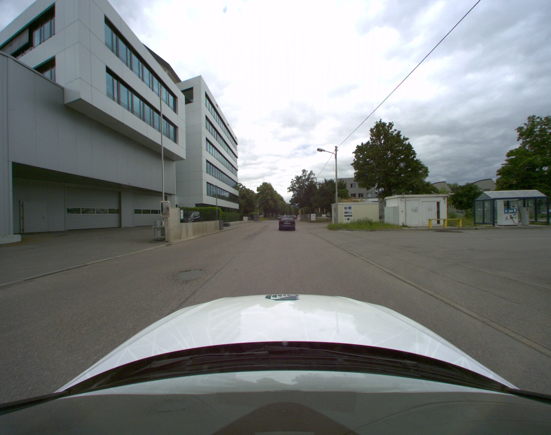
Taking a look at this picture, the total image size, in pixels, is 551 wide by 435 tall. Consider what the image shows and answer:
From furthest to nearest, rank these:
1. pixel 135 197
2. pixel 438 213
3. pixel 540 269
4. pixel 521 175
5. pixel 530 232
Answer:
pixel 521 175 > pixel 135 197 > pixel 438 213 > pixel 530 232 > pixel 540 269

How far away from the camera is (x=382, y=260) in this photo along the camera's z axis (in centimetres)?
689

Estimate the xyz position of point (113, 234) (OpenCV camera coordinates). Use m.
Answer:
(-11.14, 1.18, 13.81)

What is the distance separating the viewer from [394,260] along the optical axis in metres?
6.86

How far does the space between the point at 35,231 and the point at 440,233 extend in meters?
29.6

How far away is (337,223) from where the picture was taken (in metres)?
20.9

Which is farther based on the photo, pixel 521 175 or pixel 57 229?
pixel 521 175

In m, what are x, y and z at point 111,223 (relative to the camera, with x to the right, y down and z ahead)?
(-16.12, 0.70, 19.82)

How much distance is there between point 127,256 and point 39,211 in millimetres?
13753

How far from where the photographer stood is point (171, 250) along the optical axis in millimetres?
9441

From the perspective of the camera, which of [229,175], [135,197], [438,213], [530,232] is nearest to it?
[530,232]

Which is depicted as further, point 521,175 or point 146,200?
point 521,175

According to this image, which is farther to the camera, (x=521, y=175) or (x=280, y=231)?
(x=521, y=175)

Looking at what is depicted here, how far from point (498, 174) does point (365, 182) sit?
20.5 m

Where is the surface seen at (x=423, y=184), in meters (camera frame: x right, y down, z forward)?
(19.42, -4.20, 27.74)

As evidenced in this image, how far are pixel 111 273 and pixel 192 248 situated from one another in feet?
14.2

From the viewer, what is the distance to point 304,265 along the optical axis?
6.55 metres

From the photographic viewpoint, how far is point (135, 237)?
12.6 meters

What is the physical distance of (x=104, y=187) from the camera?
1904 centimetres

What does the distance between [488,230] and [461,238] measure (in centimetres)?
801

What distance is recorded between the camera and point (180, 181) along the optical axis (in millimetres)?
32786

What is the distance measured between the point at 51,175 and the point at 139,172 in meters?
5.69

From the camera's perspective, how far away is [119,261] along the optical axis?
704cm
